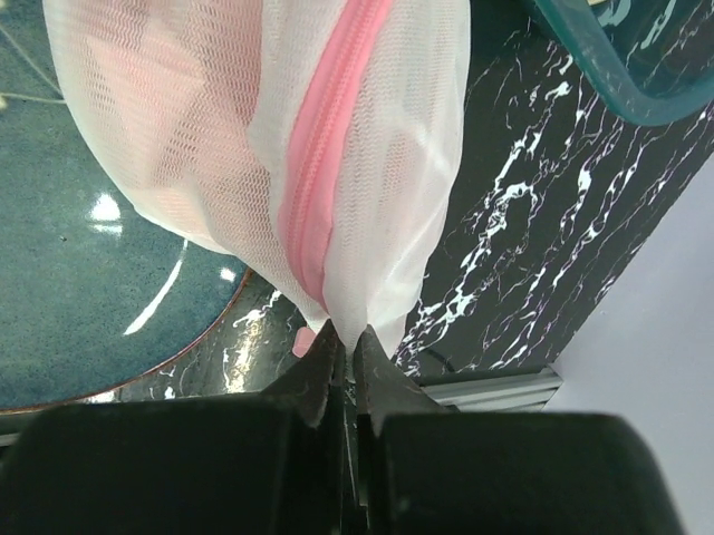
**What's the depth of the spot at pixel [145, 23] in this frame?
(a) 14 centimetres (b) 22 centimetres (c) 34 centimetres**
a

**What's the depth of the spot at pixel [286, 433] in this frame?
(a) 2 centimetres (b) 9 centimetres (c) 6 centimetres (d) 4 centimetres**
d

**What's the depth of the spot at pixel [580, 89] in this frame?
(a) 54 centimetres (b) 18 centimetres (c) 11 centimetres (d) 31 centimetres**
d

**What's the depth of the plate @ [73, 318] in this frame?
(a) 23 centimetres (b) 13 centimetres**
a

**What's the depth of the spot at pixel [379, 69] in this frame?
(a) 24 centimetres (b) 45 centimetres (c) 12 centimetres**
c

